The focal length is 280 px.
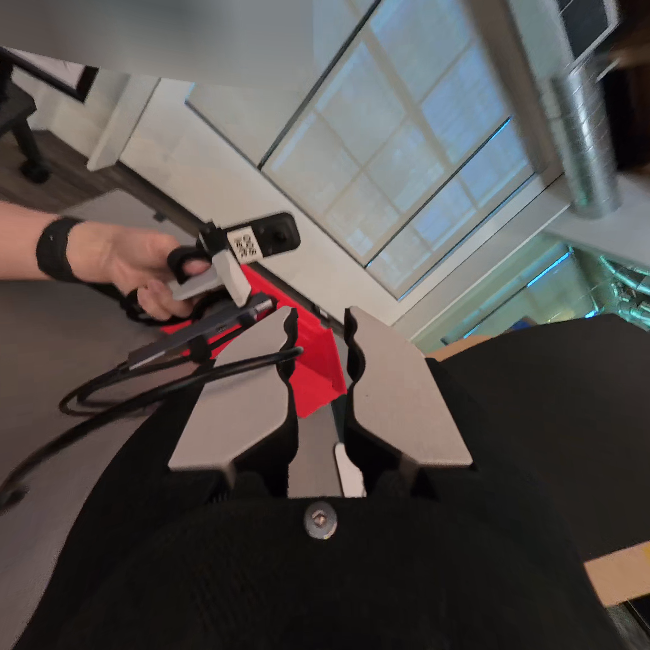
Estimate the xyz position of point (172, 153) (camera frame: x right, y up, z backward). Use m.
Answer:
(-1.294, 1.453, -2.369)

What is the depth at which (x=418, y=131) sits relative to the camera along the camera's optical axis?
8.893 ft

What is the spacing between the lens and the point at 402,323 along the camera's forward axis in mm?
3754

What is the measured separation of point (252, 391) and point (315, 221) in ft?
10.26

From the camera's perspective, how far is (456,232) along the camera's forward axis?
3.38 metres

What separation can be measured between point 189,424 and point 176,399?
12 millimetres

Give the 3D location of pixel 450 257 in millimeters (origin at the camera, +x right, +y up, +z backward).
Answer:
(1541, 833, -3436)

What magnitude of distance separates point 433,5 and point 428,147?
96.9 centimetres

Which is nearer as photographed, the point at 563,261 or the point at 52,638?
the point at 52,638

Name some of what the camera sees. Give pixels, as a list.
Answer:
- red bin (316, 371)
- window (395, 155)

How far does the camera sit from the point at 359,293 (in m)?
3.49

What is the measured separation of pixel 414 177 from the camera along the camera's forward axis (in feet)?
9.67

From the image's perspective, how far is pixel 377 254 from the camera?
334.9 cm

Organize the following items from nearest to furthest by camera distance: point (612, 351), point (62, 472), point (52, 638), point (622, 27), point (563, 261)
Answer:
point (52, 638) → point (62, 472) → point (612, 351) → point (622, 27) → point (563, 261)

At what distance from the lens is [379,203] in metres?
3.03

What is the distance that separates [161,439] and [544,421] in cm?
45.7

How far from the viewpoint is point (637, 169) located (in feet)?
8.79

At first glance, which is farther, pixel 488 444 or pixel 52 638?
pixel 488 444
